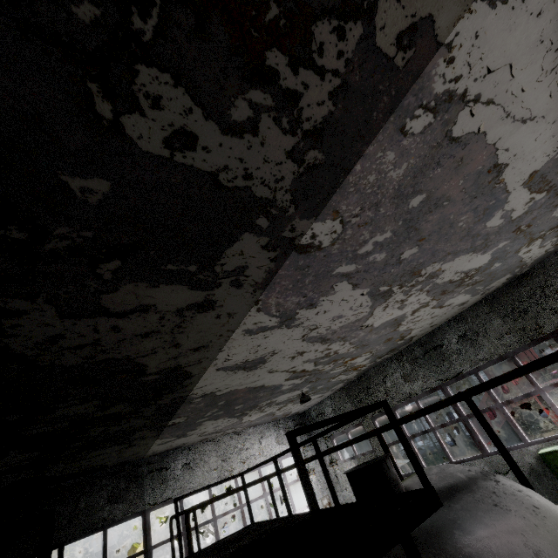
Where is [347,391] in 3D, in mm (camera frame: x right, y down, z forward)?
(3553, 5862, 14484)

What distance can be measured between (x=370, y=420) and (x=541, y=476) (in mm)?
6088

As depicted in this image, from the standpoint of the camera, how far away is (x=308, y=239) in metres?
3.88

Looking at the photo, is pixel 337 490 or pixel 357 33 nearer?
pixel 357 33

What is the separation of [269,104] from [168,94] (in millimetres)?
783

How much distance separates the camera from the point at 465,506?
3.41 meters

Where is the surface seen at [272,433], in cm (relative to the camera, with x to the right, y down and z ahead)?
(-37, 869, 1566)

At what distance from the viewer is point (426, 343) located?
11.3 meters

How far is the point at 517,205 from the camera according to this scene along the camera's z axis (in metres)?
5.15

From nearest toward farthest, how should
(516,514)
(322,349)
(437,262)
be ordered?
(516,514) < (437,262) < (322,349)

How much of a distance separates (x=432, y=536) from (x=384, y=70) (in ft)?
15.2

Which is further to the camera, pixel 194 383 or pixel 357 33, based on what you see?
pixel 194 383

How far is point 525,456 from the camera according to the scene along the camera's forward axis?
863 cm

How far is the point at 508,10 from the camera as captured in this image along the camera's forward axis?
92.4 inches

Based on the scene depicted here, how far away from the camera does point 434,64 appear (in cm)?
250

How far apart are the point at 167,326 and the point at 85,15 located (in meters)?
3.71

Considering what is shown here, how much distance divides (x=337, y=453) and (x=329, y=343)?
10.3 meters

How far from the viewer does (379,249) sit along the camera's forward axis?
4.76 m

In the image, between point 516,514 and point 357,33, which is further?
point 516,514

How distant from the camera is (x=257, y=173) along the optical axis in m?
2.78

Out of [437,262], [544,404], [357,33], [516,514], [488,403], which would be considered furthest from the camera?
[488,403]

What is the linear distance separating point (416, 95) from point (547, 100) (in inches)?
79.1

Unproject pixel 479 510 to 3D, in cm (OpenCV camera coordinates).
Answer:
(241, 277, 334)
